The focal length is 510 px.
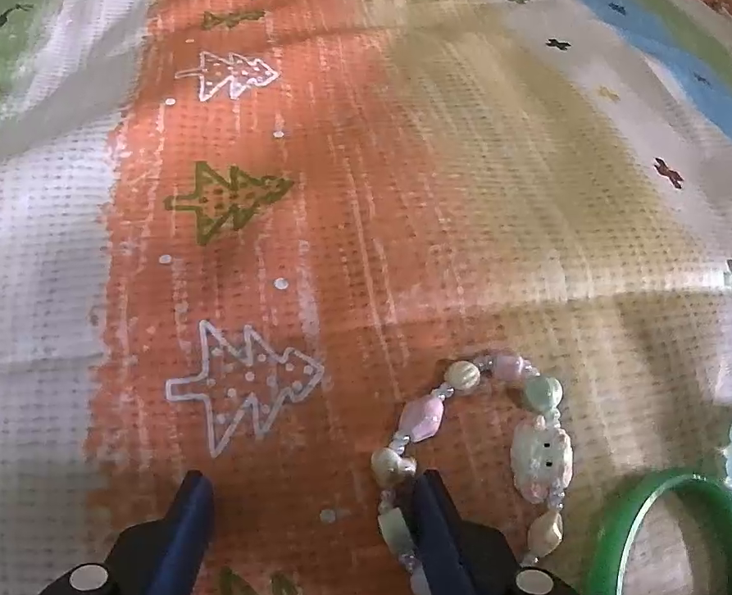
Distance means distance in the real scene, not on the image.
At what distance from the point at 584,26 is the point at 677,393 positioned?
26.7 cm

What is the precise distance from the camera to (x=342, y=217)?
16.1 cm

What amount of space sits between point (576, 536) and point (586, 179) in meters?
0.137

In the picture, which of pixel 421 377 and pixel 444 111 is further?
pixel 444 111

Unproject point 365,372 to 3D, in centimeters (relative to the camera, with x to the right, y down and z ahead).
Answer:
(0.0, 2.0, 13.3)

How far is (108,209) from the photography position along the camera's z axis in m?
0.152

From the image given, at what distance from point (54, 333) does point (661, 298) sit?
7.83 inches

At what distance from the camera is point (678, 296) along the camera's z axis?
0.531ft

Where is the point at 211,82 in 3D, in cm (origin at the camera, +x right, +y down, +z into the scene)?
(-6.3, -9.4, 19.5)

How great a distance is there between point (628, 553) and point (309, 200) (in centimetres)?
14.5

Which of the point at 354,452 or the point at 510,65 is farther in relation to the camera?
the point at 510,65

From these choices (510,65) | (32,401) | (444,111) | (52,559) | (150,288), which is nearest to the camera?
(52,559)

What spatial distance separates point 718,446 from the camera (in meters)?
0.133

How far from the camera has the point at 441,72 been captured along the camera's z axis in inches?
8.73

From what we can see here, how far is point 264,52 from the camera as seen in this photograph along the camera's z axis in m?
0.213

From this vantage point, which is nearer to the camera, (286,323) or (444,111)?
(286,323)

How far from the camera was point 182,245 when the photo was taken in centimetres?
14.8

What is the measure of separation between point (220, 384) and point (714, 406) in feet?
0.525

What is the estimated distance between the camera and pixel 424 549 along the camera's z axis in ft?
0.316

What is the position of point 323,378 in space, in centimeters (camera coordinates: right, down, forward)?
(-1.1, 2.1, 13.1)

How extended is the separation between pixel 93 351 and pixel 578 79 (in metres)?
0.260

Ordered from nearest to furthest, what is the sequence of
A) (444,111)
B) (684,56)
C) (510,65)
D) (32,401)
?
(32,401) < (444,111) < (510,65) < (684,56)

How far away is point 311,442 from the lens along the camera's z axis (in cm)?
12.1
